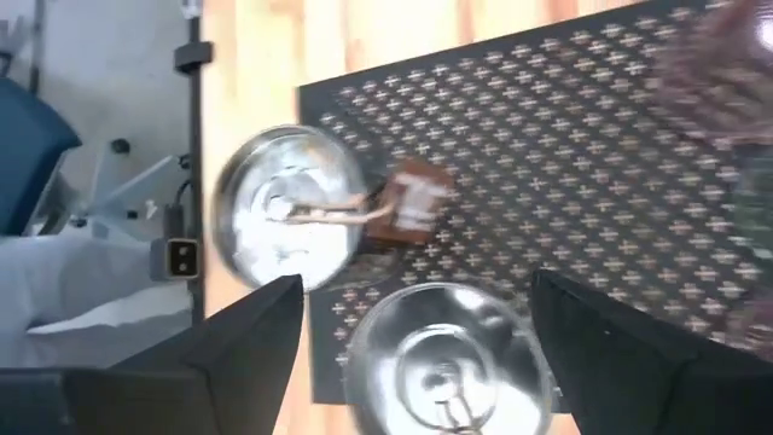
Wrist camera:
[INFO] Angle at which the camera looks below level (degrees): 71
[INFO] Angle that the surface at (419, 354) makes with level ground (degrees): 1
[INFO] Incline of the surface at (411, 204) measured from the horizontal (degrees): 79
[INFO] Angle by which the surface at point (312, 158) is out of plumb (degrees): 85
